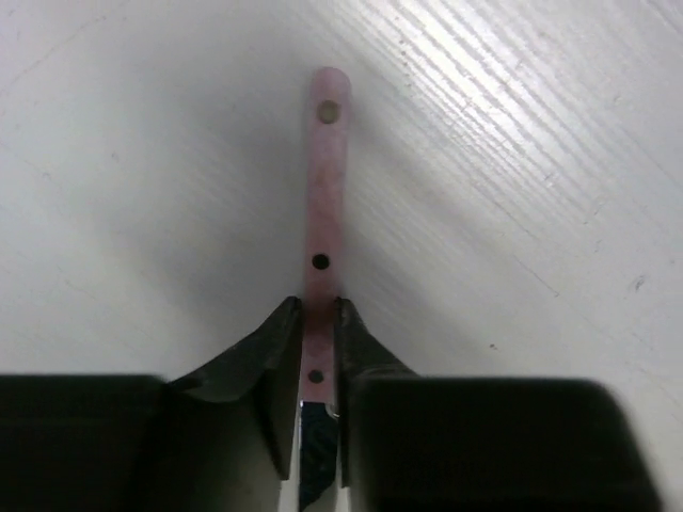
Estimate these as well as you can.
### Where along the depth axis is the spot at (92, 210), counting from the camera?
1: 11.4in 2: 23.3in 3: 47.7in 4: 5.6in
4

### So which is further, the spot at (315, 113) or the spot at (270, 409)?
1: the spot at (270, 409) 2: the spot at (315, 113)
2

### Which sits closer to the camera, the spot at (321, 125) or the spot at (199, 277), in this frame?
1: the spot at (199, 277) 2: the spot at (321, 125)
2

